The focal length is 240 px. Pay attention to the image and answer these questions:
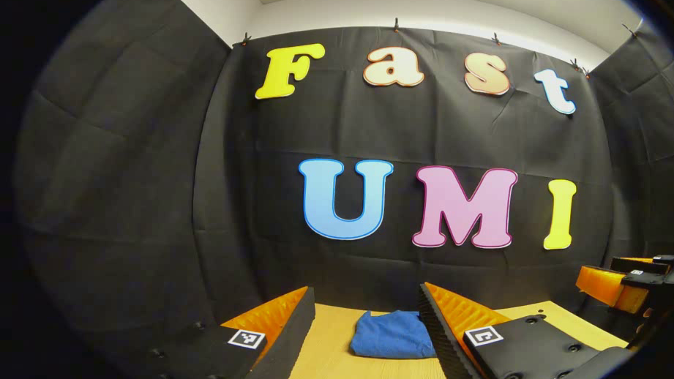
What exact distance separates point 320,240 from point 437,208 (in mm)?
429

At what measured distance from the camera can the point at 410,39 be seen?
74.0 centimetres

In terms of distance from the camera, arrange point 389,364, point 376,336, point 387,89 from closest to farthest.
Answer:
point 389,364
point 376,336
point 387,89

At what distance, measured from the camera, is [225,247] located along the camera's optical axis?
0.88 m

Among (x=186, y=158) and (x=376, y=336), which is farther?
(x=186, y=158)

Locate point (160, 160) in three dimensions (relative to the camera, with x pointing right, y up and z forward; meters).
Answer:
(-0.675, 0.120, 0.696)

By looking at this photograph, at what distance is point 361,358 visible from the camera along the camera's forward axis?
466mm

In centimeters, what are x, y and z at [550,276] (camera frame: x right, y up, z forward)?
(83.0, -40.5, 56.7)

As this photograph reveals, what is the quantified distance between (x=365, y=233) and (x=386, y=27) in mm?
968

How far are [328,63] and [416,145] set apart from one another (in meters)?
0.53

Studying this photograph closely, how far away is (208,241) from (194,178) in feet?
0.97

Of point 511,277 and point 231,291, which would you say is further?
point 231,291

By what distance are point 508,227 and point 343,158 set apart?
649mm

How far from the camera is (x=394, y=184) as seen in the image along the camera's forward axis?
0.76 metres

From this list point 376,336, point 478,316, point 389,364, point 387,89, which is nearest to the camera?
point 478,316

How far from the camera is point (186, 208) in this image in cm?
81.1

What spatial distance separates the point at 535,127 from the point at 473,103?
267 millimetres

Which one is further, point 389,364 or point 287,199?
point 287,199

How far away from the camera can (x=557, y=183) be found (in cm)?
57.3

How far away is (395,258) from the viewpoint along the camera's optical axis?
76.0 cm

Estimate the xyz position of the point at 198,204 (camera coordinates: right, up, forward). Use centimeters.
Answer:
(-57.2, -7.0, 84.2)

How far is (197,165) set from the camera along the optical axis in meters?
0.85

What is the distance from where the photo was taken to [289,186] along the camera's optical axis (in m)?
0.86
